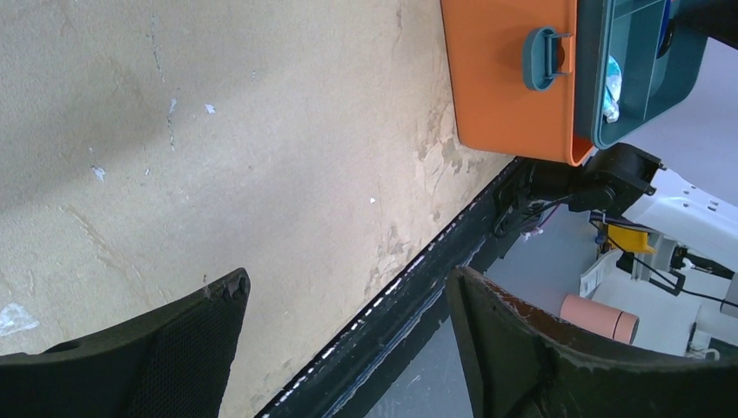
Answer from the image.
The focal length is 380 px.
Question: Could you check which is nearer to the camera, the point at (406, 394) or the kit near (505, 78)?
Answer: kit near (505, 78)

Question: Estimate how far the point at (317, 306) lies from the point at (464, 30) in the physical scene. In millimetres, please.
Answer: 290

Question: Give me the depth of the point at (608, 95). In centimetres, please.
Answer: 33

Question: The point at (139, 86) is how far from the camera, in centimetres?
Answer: 20

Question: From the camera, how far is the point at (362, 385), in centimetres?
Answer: 39

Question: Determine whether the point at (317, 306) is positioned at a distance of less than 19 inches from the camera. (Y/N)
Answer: Y

